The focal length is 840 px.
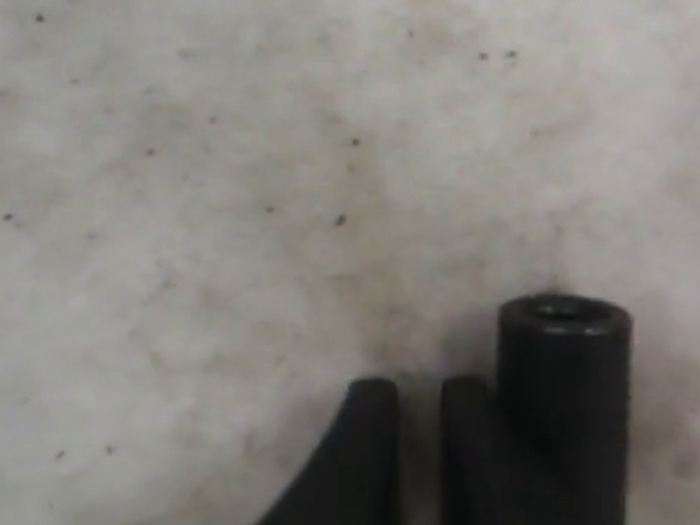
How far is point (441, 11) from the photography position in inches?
4.39

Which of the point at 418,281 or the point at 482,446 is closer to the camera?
the point at 482,446

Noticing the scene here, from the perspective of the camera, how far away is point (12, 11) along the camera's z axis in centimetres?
11.3

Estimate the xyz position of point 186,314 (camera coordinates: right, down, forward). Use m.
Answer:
(-0.023, 0.007, 0.120)

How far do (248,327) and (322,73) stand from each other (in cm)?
3.7

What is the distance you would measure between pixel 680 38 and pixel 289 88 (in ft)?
0.178

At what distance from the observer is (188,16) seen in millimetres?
113

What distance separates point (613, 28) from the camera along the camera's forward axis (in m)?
0.112

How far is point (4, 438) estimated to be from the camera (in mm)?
124

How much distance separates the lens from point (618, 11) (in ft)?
0.365

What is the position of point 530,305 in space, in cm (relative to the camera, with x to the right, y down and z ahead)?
(2.4, 0.6, 11.0)

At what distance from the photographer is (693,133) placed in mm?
114

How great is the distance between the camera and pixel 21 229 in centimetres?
11.9

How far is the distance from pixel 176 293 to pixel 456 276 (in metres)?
0.039

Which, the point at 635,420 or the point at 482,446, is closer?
the point at 482,446

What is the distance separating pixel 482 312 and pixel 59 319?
0.192ft
